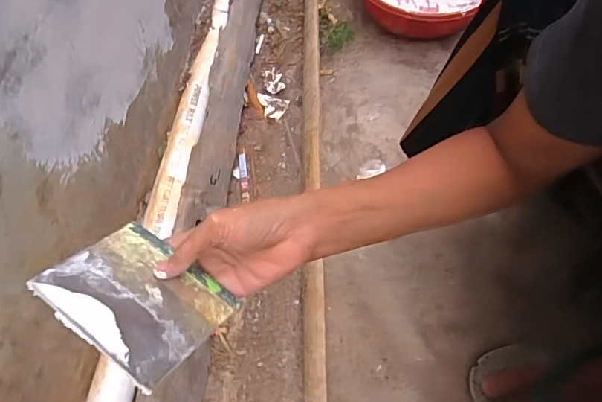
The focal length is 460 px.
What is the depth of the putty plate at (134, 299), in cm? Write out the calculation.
Edges: (27, 282), (241, 305)
True size ~ 15.4 cm
Size in the image = sqrt((241 - 27)**2 + (305 - 282)**2) = 215 px
Depth = focal length * true size / size in the image = 460 * 15.4 / 215 = 32.9 cm
